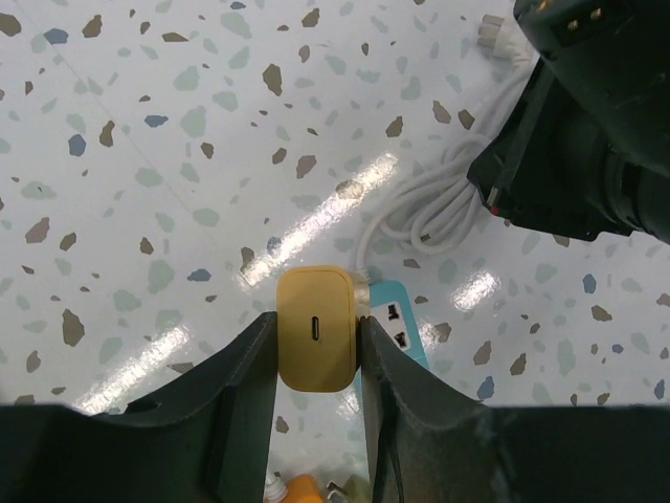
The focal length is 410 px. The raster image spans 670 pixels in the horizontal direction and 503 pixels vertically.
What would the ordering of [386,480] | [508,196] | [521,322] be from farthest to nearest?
[521,322]
[508,196]
[386,480]

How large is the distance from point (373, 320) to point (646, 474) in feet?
0.345

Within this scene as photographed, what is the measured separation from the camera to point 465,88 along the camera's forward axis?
0.329 meters

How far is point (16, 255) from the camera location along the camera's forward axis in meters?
0.276

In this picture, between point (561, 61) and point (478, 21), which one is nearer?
point (561, 61)

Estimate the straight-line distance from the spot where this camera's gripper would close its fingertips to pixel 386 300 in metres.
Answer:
0.137

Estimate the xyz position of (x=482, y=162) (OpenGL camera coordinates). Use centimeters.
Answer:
(9.3, 6.1, -26.8)

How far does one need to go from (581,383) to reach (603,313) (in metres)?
0.059

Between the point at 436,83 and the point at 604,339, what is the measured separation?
0.247 m

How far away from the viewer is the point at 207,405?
71 mm

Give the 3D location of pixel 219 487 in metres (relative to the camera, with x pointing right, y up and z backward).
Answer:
(-0.022, -0.042, -0.072)

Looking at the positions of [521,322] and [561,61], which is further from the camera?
[521,322]

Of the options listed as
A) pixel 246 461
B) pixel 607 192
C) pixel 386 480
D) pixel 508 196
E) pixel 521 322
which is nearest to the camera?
pixel 386 480

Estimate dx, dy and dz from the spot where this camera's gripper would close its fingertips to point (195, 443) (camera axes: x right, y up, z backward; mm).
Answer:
(-14, -4, 87)

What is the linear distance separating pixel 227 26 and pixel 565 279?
33.1 centimetres

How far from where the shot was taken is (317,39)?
31.6 cm

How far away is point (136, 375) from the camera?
0.280m

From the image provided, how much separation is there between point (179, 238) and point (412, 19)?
25.2cm

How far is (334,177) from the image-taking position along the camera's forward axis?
309 mm

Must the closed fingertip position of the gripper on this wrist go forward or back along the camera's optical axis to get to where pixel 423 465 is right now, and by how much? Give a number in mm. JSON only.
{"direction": "back", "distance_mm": 95}

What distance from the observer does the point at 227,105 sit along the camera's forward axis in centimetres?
30.3

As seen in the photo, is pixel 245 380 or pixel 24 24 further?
pixel 24 24

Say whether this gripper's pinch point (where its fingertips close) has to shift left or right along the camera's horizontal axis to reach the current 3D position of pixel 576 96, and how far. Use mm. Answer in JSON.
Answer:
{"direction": "right", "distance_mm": 69}

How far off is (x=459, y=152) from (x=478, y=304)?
121 mm

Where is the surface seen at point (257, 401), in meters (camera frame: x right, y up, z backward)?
(-0.022, -0.038, -0.106)

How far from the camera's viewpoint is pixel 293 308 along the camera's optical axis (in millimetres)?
141

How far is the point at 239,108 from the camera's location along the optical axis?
0.304 meters
